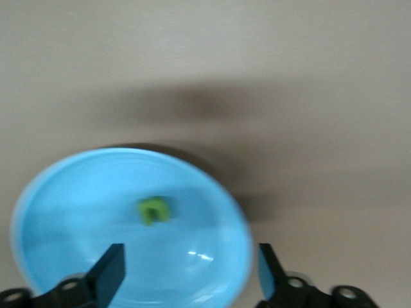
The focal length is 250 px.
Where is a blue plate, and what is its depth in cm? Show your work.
Pixel: (77, 211)
Edges: (10, 228), (248, 228)
Apparent span = 248 - 10 = 238 px
Physical span ≈ 22.0 cm
Depth = focal length × physical span / apparent span = 250 × 22.0 / 238 = 23.1 cm
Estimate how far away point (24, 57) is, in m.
0.183
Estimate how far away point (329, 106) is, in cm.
19.7
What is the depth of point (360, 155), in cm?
21.1
